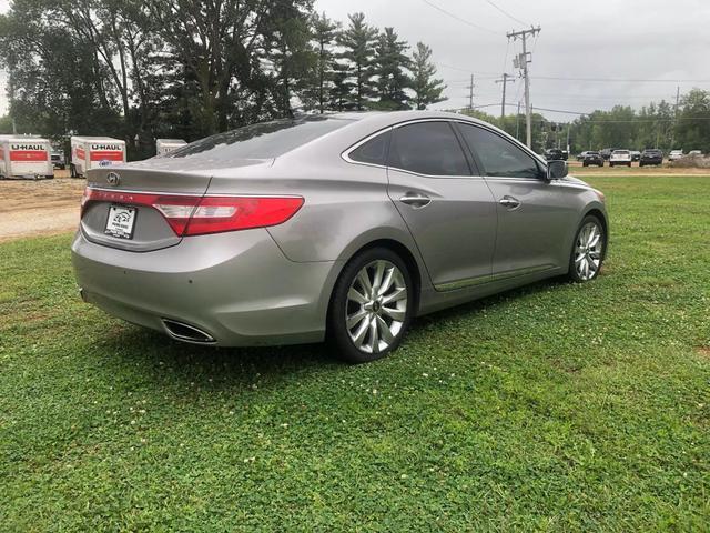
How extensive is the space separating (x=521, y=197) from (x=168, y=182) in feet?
8.81

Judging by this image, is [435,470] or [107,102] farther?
[107,102]

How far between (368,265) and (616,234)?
585 centimetres

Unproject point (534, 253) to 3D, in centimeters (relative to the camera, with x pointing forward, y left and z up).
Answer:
(461, -141, 10)

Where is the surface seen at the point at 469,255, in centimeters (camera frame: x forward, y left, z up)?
(398, -78, 7)

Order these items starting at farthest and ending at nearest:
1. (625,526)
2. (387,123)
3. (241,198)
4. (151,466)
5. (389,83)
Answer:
(389,83) > (387,123) > (241,198) > (151,466) > (625,526)

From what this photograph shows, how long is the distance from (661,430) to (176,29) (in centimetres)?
4065

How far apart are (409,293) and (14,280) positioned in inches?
159

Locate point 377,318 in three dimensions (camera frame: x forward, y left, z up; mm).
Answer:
(3428, -133, -303)

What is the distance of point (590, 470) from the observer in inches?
91.2

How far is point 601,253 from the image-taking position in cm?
552

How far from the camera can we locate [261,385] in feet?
10.2

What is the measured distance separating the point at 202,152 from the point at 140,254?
0.94 m

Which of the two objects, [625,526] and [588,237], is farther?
[588,237]

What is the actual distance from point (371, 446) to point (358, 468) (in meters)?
0.16

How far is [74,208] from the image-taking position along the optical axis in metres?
14.8

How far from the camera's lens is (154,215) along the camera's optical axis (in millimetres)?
2922

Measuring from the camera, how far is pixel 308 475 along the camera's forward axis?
230 cm

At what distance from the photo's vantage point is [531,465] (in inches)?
92.4

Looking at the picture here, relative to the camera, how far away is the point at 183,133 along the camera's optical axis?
43.6m

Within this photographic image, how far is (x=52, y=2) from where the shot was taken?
39500mm

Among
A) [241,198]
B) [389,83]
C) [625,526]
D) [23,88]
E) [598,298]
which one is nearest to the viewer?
[625,526]

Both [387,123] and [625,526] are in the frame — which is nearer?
[625,526]
